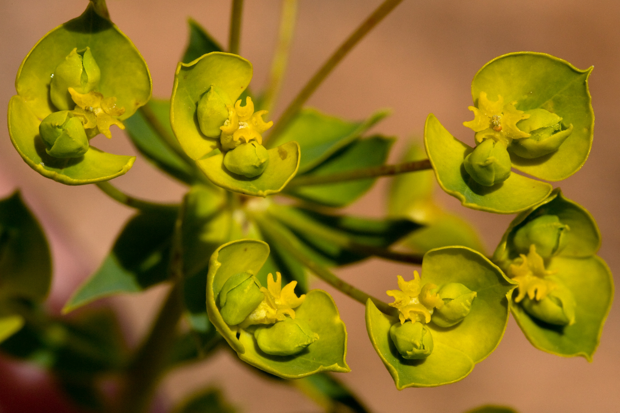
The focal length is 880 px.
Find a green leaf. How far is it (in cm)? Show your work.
Position in the image: (455, 337)
Edges: (397, 388), (496, 266)
Apparent size = √((496 - 397)² + (388 - 266)²) = 157 px
Real size ≈ 1.0 cm
Distance from the camera = focal length × real size / apparent size = 880 × 1.0 / 157 = 5.6 cm
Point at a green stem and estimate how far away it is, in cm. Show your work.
Position in the image: (361, 174)
Edges: (286, 186), (430, 164)
Apparent size = √((430 - 286)² + (186 - 164)²) = 146 px
Real size ≈ 1.0 cm
Distance from the camera = focal length × real size / apparent size = 880 × 1.0 / 146 = 6.0 cm
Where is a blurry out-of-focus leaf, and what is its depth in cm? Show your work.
Position in the image: (132, 258)
Edges: (64, 311), (176, 214)
Apparent size = √((176 - 64)² + (311 - 214)²) = 148 px
Real size ≈ 1.2 cm
Distance from the camera = focal length × real size / apparent size = 880 × 1.2 / 148 = 7.1 cm
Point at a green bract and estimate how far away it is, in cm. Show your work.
Position in the image: (562, 276)
Edges: (546, 199), (573, 355)
Apparent size = √((573 - 546)² + (355 - 199)²) = 158 px
Real size ≈ 1.1 cm
Distance from the camera = focal length × real size / apparent size = 880 × 1.1 / 158 = 6.1 cm
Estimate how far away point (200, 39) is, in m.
0.07
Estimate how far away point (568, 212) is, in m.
0.06
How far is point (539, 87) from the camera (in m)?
0.06
